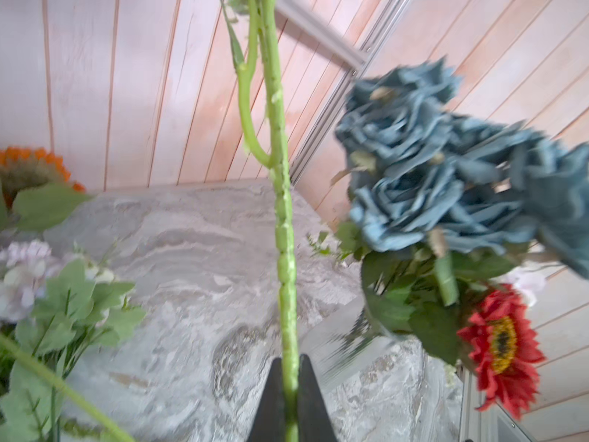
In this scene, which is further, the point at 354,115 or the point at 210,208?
the point at 210,208

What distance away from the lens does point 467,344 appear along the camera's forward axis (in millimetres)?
189

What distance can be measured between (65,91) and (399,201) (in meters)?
0.44

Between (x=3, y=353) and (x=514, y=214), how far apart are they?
0.42 m

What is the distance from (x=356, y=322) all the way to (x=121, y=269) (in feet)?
1.12

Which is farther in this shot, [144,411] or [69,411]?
[144,411]

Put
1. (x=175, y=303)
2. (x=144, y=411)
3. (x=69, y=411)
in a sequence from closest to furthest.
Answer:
(x=69, y=411), (x=144, y=411), (x=175, y=303)

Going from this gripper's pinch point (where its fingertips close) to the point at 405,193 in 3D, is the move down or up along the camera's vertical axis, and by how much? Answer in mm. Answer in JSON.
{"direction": "up", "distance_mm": 71}

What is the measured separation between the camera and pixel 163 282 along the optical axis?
37.8cm

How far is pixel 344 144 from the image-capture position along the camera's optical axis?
7.56 inches

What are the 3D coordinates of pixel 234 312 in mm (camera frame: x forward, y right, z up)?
(408, -101, -143)

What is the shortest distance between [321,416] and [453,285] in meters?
0.16

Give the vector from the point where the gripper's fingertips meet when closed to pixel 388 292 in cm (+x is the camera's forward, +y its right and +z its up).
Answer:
(12.5, 8.5, -0.6)

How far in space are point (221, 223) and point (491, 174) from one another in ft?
1.51

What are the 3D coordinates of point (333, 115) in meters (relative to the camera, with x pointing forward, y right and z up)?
(0.762, 0.116, 0.299)

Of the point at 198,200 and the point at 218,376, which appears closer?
the point at 218,376

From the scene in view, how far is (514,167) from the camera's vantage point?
0.17 m

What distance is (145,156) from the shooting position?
47.1 cm

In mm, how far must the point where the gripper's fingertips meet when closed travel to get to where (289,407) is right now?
21

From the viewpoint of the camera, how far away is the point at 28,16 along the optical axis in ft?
0.89

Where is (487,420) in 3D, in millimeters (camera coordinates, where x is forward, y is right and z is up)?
(561, 441, -425)

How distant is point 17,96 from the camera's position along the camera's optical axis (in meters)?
0.30

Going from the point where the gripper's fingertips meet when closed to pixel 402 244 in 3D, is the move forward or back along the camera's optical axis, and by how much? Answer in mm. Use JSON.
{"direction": "forward", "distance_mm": 78}

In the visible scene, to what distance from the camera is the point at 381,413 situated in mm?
430

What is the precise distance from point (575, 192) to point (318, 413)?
181 millimetres

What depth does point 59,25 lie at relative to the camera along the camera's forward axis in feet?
0.95

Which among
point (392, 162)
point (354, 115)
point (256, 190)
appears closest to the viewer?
point (392, 162)
